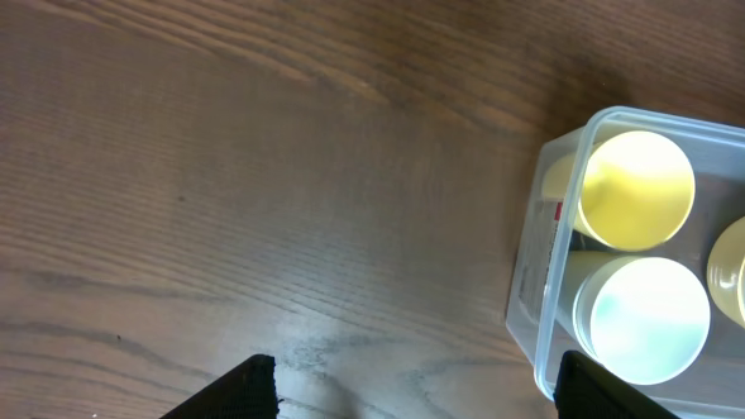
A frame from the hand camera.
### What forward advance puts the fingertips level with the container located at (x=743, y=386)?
about 204 millimeters

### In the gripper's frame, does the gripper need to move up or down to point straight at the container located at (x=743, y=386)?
down

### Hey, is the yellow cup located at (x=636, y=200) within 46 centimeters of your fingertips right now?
yes

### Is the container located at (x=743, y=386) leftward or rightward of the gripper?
right

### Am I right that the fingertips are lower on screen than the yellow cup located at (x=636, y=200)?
yes

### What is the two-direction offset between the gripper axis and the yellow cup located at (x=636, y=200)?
166 millimeters right, then 40 millimeters down

